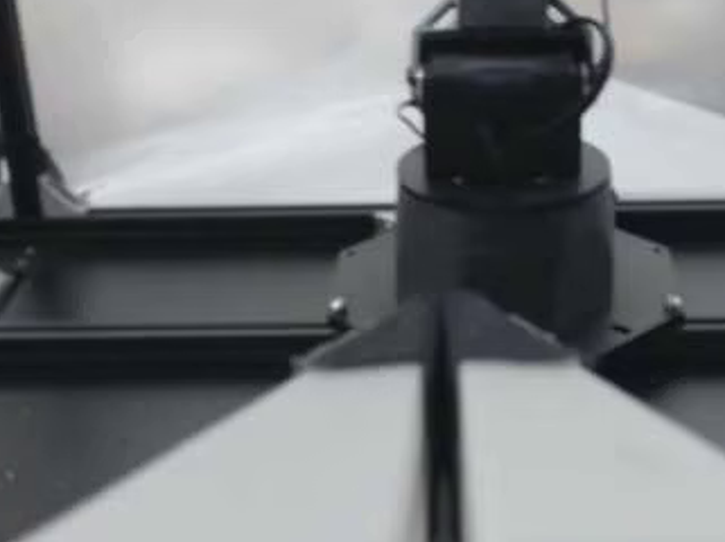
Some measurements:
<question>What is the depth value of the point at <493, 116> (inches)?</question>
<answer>The depth is 27.2in.</answer>
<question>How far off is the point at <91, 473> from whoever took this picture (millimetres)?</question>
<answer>716mm.</answer>
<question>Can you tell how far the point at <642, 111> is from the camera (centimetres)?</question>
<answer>Around 121.2cm.</answer>
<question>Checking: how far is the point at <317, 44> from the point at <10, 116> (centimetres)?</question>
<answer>Somewhere around 26.6cm.</answer>
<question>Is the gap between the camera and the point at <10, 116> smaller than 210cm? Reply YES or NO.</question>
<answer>YES</answer>
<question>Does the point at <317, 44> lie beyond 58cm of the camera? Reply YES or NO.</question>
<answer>YES</answer>
